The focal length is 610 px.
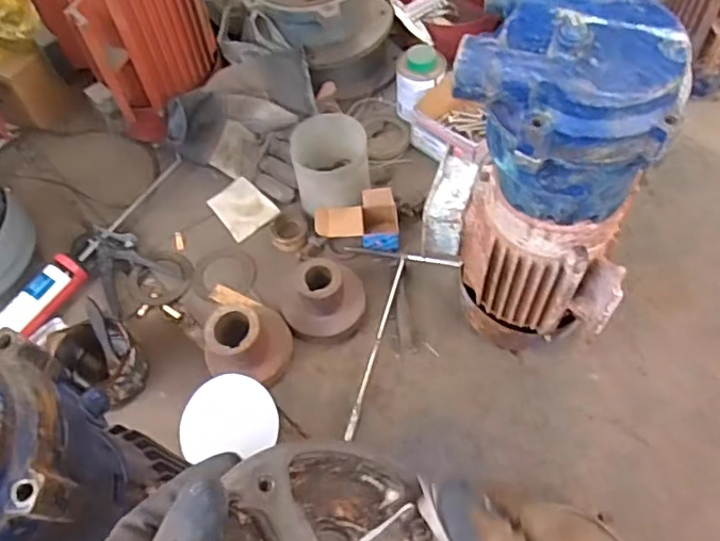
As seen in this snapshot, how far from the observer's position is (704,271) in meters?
0.89

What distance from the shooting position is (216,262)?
3.102ft

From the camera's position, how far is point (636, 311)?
2.851 ft

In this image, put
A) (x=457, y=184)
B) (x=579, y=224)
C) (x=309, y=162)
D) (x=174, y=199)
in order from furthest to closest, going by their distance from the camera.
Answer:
1. (x=174, y=199)
2. (x=309, y=162)
3. (x=457, y=184)
4. (x=579, y=224)

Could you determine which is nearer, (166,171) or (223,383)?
(223,383)

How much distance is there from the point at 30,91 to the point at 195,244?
1.350ft

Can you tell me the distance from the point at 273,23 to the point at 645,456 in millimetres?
823

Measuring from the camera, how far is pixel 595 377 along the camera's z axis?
814mm

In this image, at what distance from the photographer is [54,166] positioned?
3.486 feet

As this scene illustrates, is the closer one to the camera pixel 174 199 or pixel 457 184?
pixel 457 184

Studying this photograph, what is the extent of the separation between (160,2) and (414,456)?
740 millimetres

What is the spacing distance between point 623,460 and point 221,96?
768 mm

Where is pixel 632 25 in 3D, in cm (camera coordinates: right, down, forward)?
(22.0, -19.9, 49.2)

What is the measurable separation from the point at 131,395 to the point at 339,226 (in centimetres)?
37.3

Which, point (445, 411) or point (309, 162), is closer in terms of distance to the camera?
point (445, 411)

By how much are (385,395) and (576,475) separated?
0.26 meters

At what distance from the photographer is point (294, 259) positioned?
36.61 inches

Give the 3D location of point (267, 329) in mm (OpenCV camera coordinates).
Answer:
(-123, 79, 813)

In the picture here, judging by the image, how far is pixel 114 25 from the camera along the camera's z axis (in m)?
0.86

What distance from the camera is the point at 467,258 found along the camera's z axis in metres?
0.74

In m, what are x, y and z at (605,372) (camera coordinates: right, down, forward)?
(0.333, 0.138, 0.825)

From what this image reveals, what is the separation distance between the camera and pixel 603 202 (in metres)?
0.56

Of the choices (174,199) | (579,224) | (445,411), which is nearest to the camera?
(579,224)
